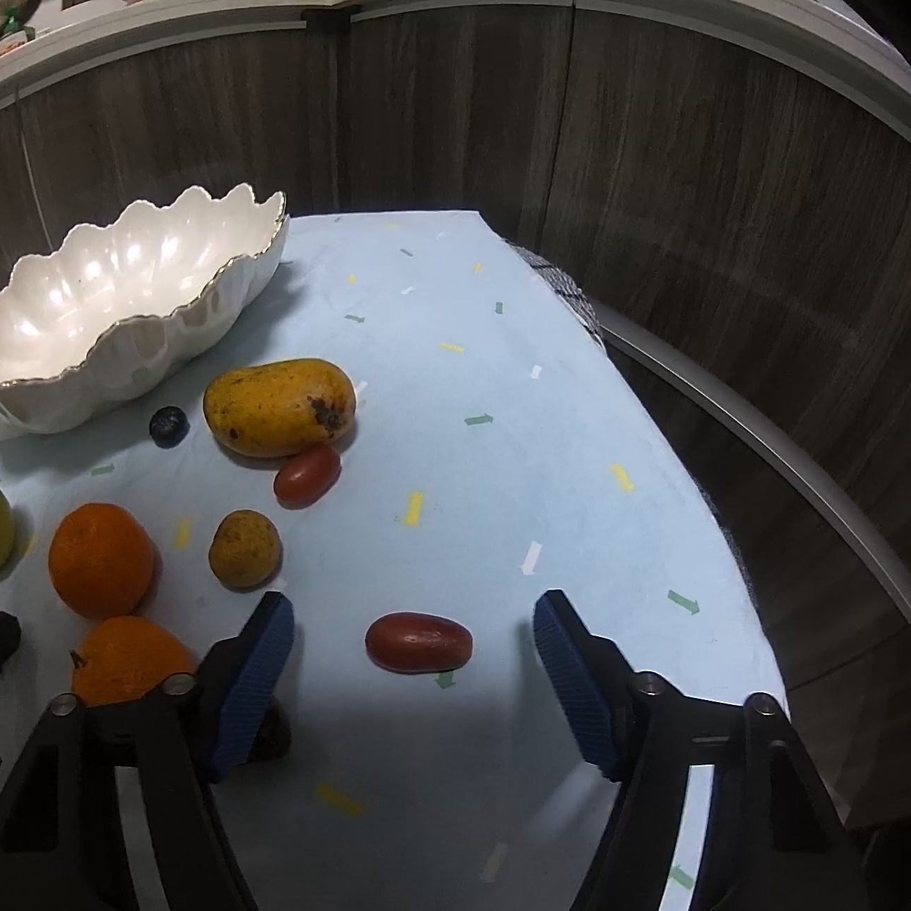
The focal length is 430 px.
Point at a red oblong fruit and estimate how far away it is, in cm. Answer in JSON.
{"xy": [418, 643], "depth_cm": 12.4}
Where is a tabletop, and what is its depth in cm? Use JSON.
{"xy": [581, 434], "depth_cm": 19.3}
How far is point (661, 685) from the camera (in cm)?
6.9
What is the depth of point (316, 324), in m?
0.25
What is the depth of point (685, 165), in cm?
22.4
